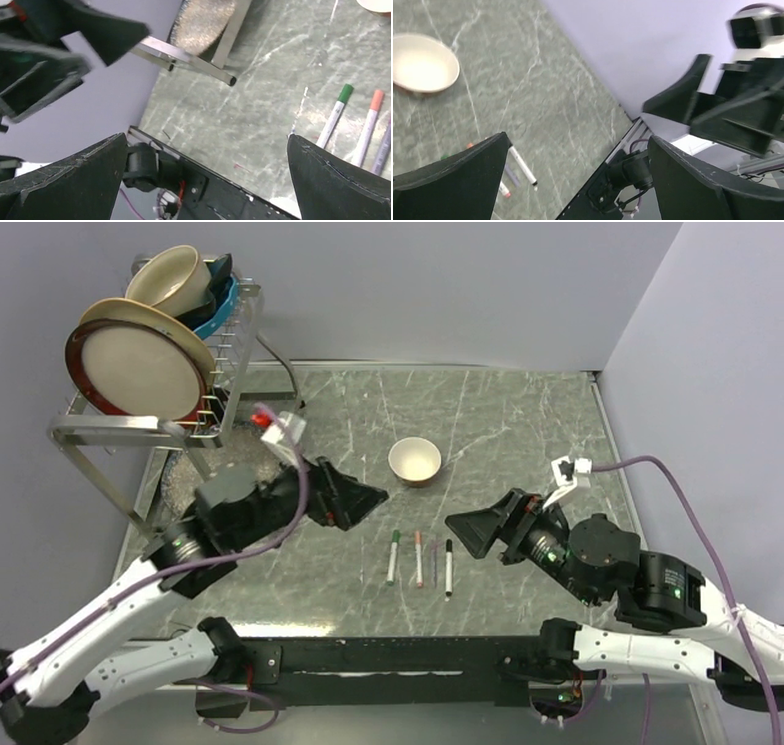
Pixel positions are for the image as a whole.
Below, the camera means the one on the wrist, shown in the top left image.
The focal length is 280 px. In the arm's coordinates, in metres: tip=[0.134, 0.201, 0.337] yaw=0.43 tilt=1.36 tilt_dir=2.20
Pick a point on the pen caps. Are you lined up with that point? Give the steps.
Pen caps: at (346, 91)
Going straight down, the gripper lands at: (388, 194)
Gap right in the picture ≈ -0.025 m
Gap up in the picture ≈ 0.158 m
Picture right, in the arm's axes = (cos(yaw), sin(yaw)) = (cos(0.43), sin(0.43)) = (0.909, 0.417)
Picture up, in the arm's axes = (-sin(yaw), cos(yaw)) = (-0.417, 0.909)
Move = gap right × picture right + gap up × picture up = -0.025 × (0.909, 0.417) + 0.158 × (-0.417, 0.909) = (-0.089, 0.133) m
Goal = tip + move = (0.134, 0.201) + (-0.089, 0.133) = (0.045, 0.334) m
Distance to move = √((-0.089)² + 0.133²) = 0.160 m
Lined up (within 0.02 m)? 0.160 ≥ 0.02, so no
